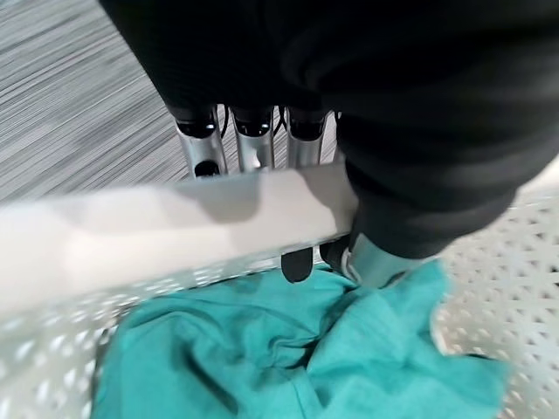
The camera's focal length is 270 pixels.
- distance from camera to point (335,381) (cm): 17
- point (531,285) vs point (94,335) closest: point (94,335)
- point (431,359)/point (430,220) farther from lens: point (431,359)
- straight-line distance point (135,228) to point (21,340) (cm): 6
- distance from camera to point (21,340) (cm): 9
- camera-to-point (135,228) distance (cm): 7
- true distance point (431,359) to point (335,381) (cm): 7
